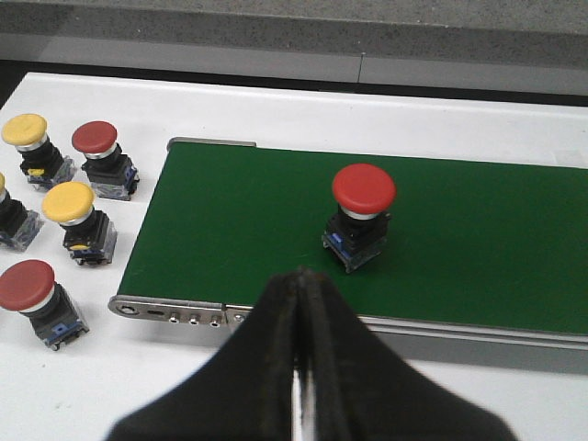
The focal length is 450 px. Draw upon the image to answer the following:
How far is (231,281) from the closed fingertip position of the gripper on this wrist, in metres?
0.21

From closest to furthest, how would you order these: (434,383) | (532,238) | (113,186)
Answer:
(434,383) < (532,238) < (113,186)

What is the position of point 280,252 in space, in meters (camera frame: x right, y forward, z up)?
(-0.011, 0.333, -0.037)

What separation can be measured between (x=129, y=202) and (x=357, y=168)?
256mm

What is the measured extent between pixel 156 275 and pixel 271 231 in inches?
3.48

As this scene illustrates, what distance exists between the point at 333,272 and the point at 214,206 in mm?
109

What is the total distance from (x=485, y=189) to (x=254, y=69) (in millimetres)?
304

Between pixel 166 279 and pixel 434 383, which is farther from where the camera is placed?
pixel 166 279

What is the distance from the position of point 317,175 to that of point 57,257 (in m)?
0.24

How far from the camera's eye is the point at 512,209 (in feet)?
1.18

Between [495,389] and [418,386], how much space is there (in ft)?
1.08

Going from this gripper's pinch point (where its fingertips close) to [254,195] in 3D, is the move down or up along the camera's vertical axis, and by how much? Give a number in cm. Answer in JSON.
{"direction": "up", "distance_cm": 3.8}

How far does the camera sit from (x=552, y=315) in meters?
0.30

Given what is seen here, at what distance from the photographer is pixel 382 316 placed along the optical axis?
30.2 centimetres

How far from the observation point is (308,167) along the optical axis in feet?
1.27

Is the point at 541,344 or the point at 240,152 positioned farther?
the point at 240,152

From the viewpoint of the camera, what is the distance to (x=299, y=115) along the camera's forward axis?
52.6 centimetres

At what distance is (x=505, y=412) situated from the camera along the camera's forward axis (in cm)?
33.1

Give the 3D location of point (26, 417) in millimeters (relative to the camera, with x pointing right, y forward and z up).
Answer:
(-192, 326, -154)

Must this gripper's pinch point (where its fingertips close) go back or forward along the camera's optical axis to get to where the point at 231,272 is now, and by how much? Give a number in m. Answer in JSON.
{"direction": "forward", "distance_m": 0.206}

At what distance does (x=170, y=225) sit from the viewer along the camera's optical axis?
0.35m

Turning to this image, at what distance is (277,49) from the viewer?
51.0cm

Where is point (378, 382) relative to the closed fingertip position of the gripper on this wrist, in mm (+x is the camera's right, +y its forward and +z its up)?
(12, -52, 8)

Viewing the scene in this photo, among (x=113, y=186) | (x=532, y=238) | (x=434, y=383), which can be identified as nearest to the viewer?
(x=434, y=383)

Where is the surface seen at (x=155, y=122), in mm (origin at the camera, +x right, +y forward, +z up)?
(-157, 514, 90)

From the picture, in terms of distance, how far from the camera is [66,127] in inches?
20.00

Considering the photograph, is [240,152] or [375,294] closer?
[375,294]
